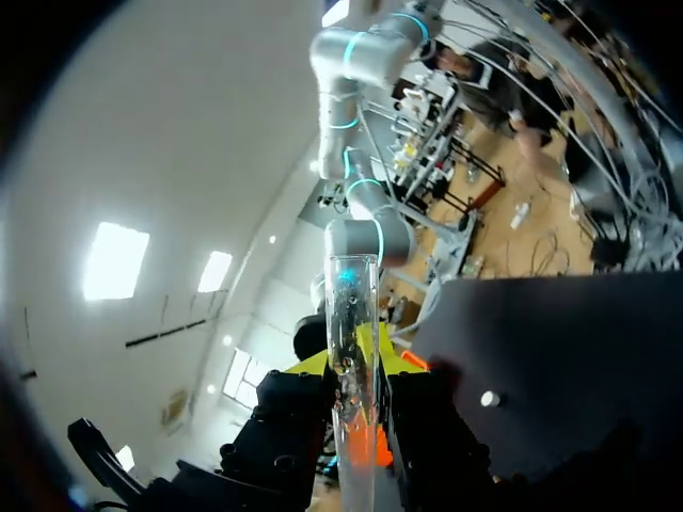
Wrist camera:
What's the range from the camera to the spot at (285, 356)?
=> 499.5 cm
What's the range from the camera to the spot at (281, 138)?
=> 281.4 cm
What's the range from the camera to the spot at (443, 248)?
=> 243.6 cm
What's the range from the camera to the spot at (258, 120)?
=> 207.8 cm
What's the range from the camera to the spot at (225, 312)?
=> 355.7 cm
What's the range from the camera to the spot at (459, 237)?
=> 215.9 cm
